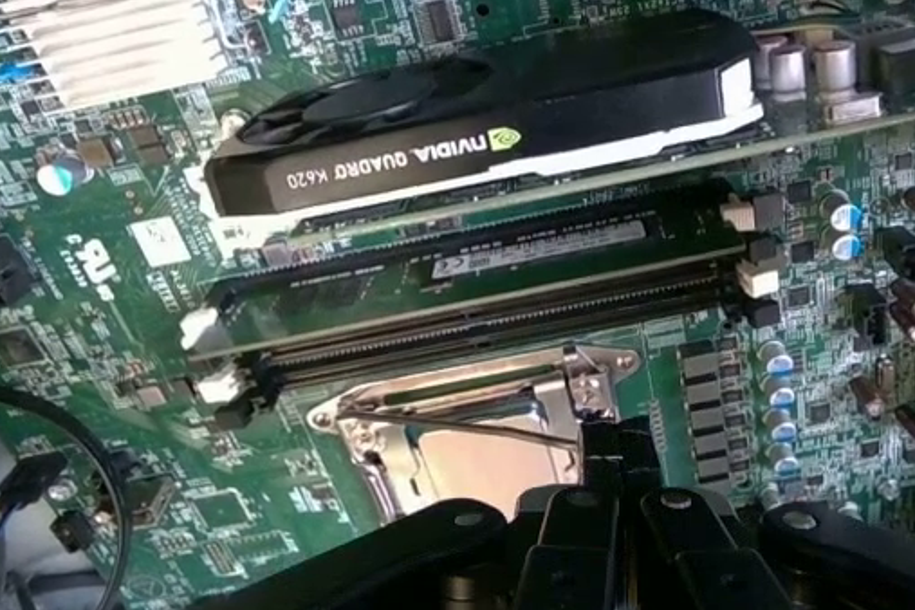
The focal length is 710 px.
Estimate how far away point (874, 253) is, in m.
0.20
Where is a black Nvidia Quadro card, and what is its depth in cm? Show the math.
Pixel: (600, 96)
Opposite edges: (205, 166), (749, 70)
Apparent size = sqrt((749 - 205)^2 + (166 - 70)^2) = 552 px
Physical size: about 8.7 cm
Depth = focal length * physical size / apparent size = 710 * 8.7 / 552 = 11.2 cm
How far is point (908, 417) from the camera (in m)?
0.23
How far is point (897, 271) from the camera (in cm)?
19.3
